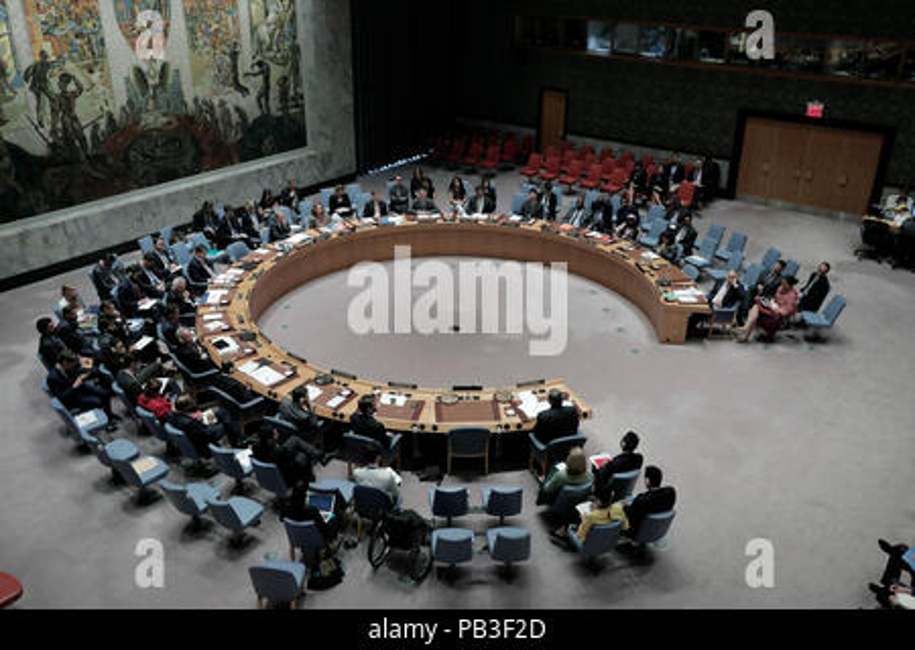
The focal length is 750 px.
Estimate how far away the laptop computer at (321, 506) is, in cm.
760.2
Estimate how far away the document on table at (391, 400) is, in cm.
885.9
